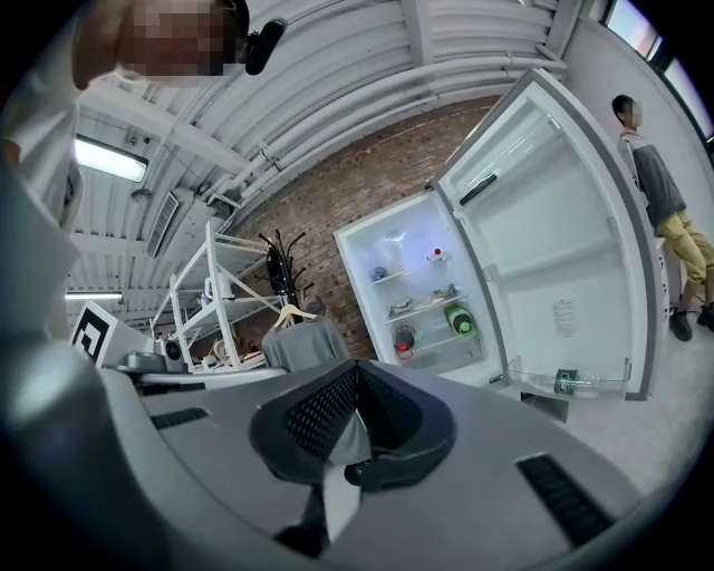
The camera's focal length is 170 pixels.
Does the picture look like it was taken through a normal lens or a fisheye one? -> A fisheye lens
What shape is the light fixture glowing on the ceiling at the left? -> A long rectangle
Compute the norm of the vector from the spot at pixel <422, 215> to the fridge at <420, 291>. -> Looks like 467 millimetres.
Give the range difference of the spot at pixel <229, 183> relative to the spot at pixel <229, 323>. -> Something like -400 millimetres.
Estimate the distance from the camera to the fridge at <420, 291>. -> 1016 millimetres from the camera.
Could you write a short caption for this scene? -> A gripper's wide-angle view of an open refrigerator in a room with a brick wall and white ceiling pipes.
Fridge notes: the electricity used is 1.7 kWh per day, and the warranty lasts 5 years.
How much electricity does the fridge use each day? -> The fridge uses 1.7 kWh of electricity per day.
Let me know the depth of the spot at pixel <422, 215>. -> 758 millimetres or so.
